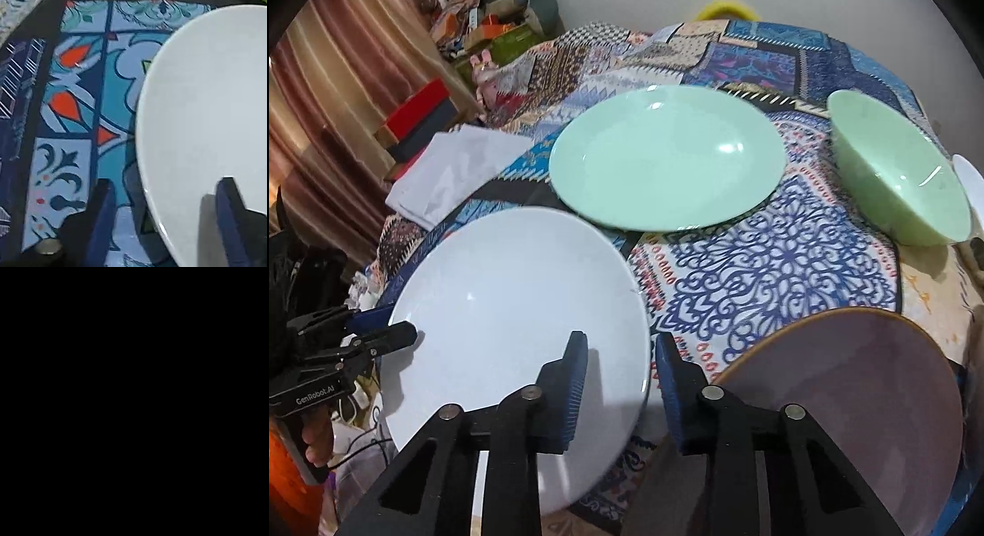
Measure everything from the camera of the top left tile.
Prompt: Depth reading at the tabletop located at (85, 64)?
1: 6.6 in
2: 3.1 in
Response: 1

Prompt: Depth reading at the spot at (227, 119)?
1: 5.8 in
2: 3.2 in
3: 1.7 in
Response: 1

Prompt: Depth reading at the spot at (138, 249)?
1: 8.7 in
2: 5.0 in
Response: 2

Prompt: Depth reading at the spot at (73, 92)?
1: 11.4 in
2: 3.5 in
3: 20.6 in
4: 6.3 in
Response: 4

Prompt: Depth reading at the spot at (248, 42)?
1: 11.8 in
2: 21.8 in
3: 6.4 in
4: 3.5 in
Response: 3

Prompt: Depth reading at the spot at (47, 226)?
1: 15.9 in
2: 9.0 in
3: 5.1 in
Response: 3

